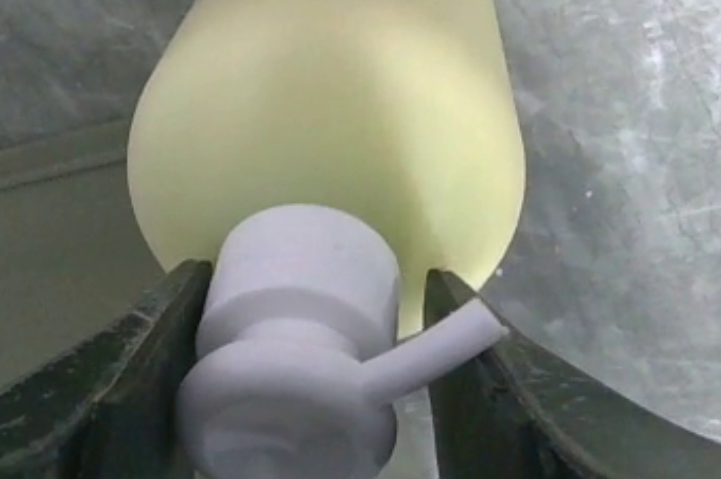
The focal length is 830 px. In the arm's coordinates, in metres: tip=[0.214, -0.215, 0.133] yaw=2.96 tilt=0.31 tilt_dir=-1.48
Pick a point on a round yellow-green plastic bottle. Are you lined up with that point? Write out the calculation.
Round yellow-green plastic bottle: pixel (331, 73)
Going straight down, the gripper lands at: (333, 284)
Gap right in the picture: about -0.001 m
Gap up in the picture: about 0.036 m
Picture right, in the arm's axes = (cos(yaw), sin(yaw)) = (cos(2.96), sin(2.96)) = (-0.984, 0.181)
Picture up, in the arm's axes = (-sin(yaw), cos(yaw)) = (-0.181, -0.984)
Move = gap right * picture right + gap up * picture up = -0.001 * (-0.984, 0.181) + 0.036 * (-0.181, -0.984) = (-0.006, -0.036) m
Target = tip + move = (0.214, -0.215) + (-0.006, -0.036) = (0.208, -0.251) m
Length of the move = sqrt((-0.006)^2 + (-0.036)^2) = 0.036 m
Lined up (within 0.02 m)? 0.036 >= 0.02, so no
